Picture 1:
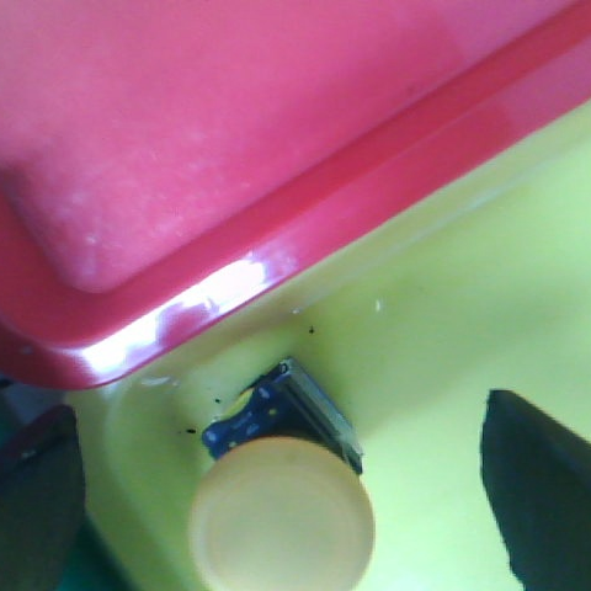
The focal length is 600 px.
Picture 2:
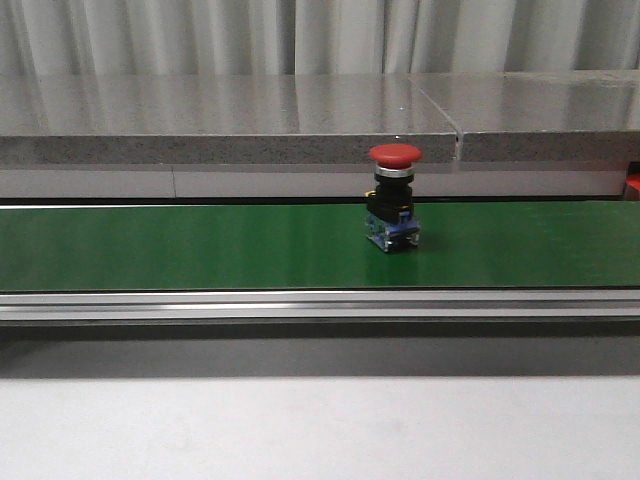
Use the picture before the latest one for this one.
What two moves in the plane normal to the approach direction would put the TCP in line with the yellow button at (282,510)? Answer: Centering the claw on the yellow button at (282,510) means moving it 0.0 in to the left and 0.5 in down.
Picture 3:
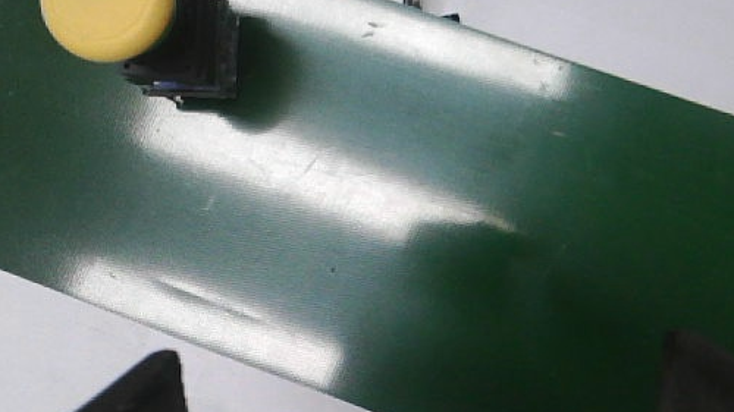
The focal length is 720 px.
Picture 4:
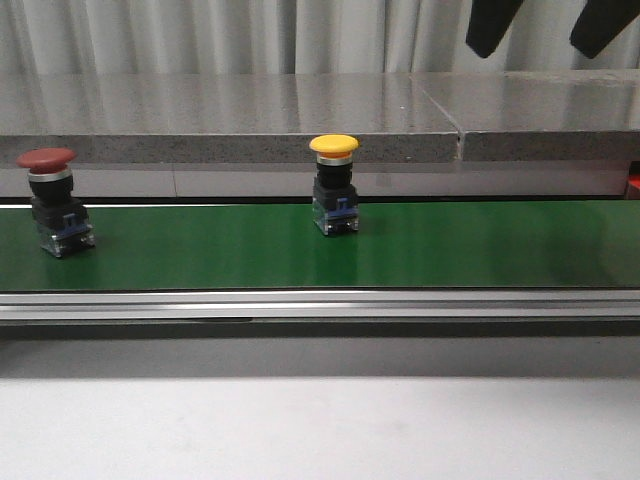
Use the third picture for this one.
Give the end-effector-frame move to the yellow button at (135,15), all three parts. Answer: The arm brings its fingertips to the yellow button at (135,15) by translating the gripper 3.1 in to the left, 1.9 in up and 4.3 in forward.
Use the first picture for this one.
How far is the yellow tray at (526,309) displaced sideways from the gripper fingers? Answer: The horizontal offset in the image from the tool tip to the yellow tray at (526,309) is 3.0 in to the right.
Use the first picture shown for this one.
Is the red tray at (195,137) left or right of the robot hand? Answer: Compared with the jaws, the red tray at (195,137) is off to the left.
